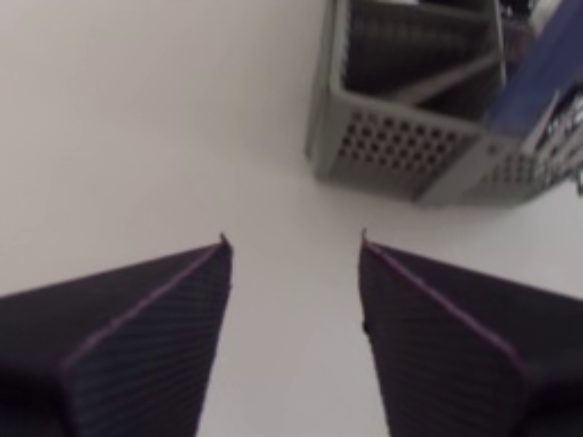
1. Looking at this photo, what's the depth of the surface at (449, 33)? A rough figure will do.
The depth is 10 inches.
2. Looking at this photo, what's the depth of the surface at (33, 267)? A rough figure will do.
The depth is 11 inches.
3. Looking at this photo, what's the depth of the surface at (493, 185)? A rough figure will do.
The depth is 11 inches.
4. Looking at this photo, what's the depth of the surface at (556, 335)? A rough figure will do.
The depth is 2 inches.
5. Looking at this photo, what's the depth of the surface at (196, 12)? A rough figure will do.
The depth is 13 inches.
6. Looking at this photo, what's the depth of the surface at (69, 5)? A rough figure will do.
The depth is 13 inches.
